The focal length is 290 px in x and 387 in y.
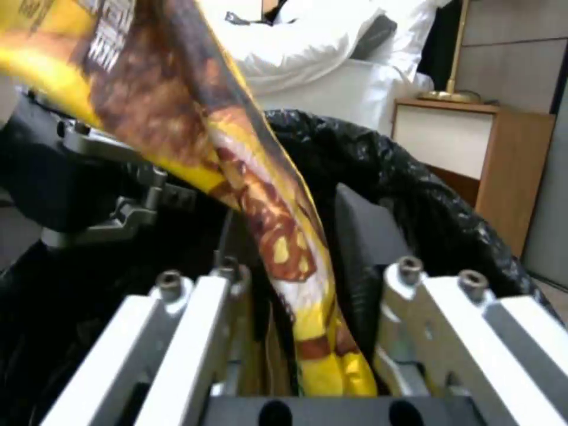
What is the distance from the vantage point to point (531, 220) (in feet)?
3.328

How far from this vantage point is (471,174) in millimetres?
844

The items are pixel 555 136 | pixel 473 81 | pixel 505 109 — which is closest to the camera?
pixel 505 109

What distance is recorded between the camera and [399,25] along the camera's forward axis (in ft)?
3.675

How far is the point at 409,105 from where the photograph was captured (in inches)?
39.98

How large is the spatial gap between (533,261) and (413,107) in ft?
1.978

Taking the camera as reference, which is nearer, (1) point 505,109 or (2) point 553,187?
(1) point 505,109

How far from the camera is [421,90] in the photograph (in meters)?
1.115

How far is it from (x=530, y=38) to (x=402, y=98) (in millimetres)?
425

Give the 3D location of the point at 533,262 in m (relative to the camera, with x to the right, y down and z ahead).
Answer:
(0.895, 0.132, 1.024)

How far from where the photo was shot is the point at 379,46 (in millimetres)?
1127

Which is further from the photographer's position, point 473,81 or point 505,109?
point 473,81

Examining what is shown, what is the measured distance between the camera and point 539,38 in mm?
938

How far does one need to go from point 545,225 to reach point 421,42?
666 mm

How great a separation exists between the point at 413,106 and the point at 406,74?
0.119 metres

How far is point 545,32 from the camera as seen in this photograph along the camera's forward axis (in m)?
0.926

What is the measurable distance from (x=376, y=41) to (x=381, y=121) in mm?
256

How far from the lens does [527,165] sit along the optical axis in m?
0.885

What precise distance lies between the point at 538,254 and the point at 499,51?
0.563 meters

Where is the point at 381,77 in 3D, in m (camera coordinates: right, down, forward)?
(0.343, -0.364, 1.019)

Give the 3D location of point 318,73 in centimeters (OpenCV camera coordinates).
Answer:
(10.1, -31.6, 86.3)

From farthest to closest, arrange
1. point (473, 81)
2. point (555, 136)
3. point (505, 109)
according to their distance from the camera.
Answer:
point (473, 81) → point (555, 136) → point (505, 109)

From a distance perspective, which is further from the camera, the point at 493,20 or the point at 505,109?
the point at 493,20
